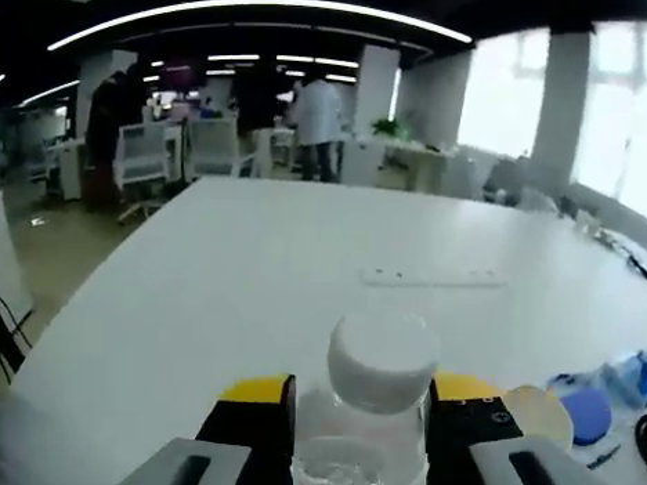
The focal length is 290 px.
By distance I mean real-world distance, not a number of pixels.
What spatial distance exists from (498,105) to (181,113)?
3871 millimetres

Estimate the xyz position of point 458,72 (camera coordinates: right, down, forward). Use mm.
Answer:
(2173, -2874, 3925)

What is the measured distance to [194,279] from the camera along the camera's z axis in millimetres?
395

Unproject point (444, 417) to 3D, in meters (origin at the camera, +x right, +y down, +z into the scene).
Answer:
(0.035, 0.052, 0.070)

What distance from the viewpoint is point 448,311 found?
37.8 cm

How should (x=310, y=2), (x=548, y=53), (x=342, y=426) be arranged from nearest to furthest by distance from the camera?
(x=342, y=426), (x=548, y=53), (x=310, y=2)

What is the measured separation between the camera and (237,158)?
2266 millimetres

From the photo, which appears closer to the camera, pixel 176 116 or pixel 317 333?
pixel 317 333

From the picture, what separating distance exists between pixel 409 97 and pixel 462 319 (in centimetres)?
641.1

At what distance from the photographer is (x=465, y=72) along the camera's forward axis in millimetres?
3724

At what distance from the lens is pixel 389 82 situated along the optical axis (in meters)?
4.988

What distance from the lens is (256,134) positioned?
2496mm

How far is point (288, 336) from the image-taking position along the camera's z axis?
31.5 cm

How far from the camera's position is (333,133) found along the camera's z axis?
2.591m

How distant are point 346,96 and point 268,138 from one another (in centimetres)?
356.7

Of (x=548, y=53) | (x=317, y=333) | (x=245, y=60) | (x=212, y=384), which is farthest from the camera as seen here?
(x=245, y=60)

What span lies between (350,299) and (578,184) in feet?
9.093

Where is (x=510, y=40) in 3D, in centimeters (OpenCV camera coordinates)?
(235.5, -269.3, 256.2)

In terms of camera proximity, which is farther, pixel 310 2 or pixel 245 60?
pixel 245 60

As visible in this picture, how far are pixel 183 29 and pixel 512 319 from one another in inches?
227.21

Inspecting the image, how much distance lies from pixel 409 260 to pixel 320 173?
2.420 m

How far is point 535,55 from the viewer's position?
219.8 centimetres

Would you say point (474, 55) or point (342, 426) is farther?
point (474, 55)
